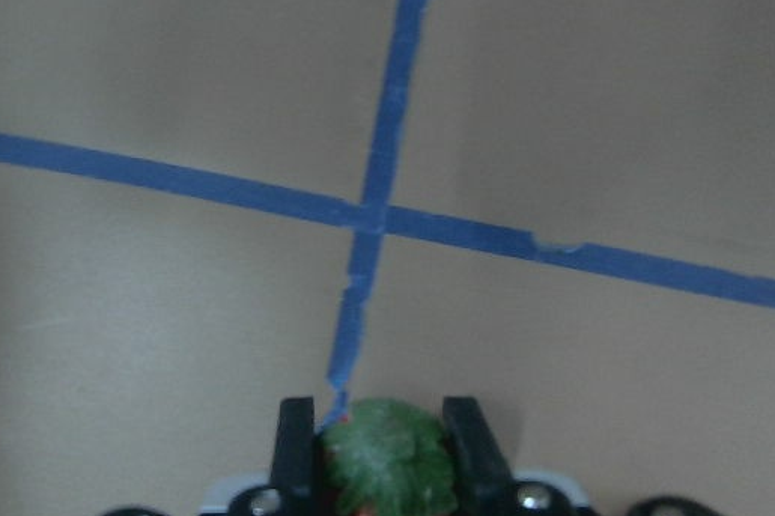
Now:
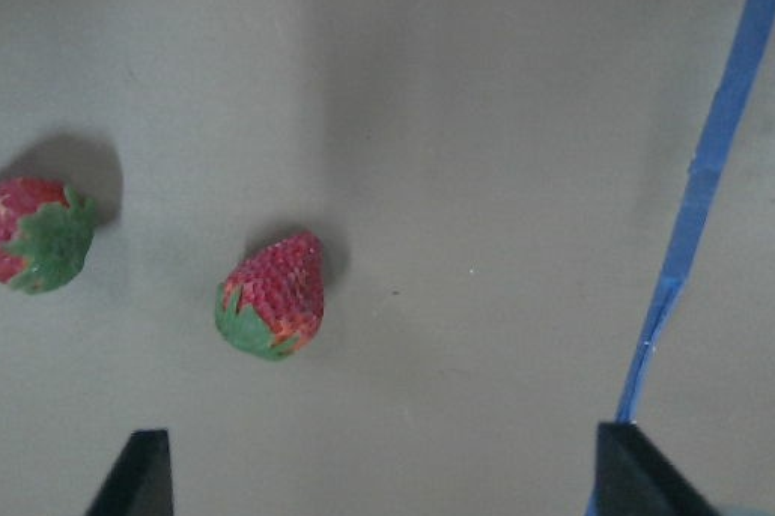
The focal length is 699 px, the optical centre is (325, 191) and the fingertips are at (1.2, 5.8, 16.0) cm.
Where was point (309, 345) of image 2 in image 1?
out of view
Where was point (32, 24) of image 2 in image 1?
[487, 311]
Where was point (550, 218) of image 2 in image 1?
out of view
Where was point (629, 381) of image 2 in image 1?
out of view
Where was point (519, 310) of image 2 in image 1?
out of view
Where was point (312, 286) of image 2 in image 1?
out of view
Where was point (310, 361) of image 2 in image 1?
out of view
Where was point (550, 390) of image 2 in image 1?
out of view
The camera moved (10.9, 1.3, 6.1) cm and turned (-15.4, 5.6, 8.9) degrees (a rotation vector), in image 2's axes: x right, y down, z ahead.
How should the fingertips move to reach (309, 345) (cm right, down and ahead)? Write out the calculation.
Same point in image 1: out of view, so can't triangulate
Depth by eye ≈ 23.2 cm
Right of the camera = (x − centre x) × depth ÷ focal length = (309 − 325) × 23.2 ÷ 699 = -0.5 cm
Down from the camera = (y − centre y) × depth ÷ focal length = (345 − 191) × 23.2 ÷ 699 = 5.1 cm
From the fingertips = (right, down, depth) − fingertips = (-0.5, 5.1, 23.2) − (1.2, 5.8, 16.0) = (-1.7, -0.7, 7.2) cm
Would the fingertips close on that exact spot? no
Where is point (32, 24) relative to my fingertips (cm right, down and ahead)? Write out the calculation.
Same point in image 1: (487, 311)
Lens distortion: small
Corrected for the turn = (487, 311) rotated by (15.4, -5.6, -8.9) degrees = (417, 101)
Parallax in x = 417 − 32 = 385 px
Pixels from centre = 417 − 325 = 92 px
Depth = (focal length × move right − pixels from centre × move ahead) ÷ parallax = (699 × 10.9 − 92 × 6.1) ÷ 385 = (7619.1 − 561.2) ÷ 385 = 7057.9 ÷ 385 = 18.3 cm
Right of the camera = (x − centre x) × depth ÷ focal length = (32 − 325) × 18.3 ÷ 699 = -7.7 cm
Down from the camera = (y − centre y) × depth ÷ focal length = (24 − 191) × 18.3 ÷ 699 = -4.4 cm
From the fingertips = (right, down, depth) − fingertips = (-7.7, -4.4, 18.3) − (1.2, 5.8, 16.0) = (-8.9, -10.2, 2.3) cm
Would the fingertips close on that exact spot? no
